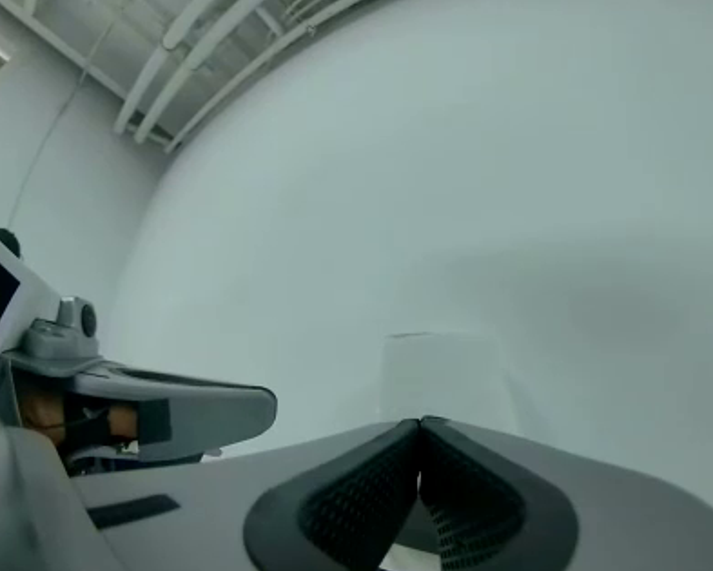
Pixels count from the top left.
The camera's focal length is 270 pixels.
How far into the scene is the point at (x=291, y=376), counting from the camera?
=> Roughly 0.380 metres.
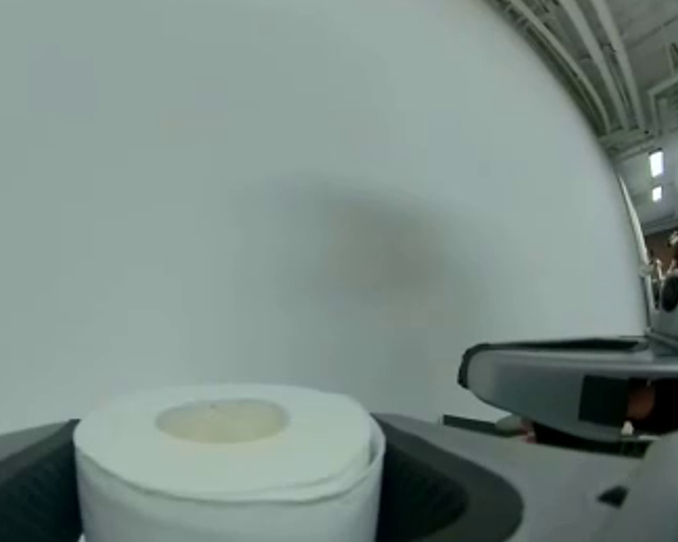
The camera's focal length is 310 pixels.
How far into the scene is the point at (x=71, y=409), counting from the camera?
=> Roughly 0.136 metres.
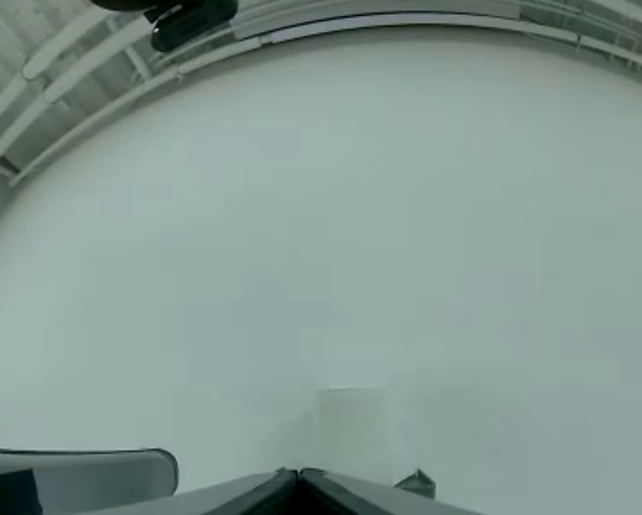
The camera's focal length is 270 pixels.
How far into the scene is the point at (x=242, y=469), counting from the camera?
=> Roughly 0.287 metres.
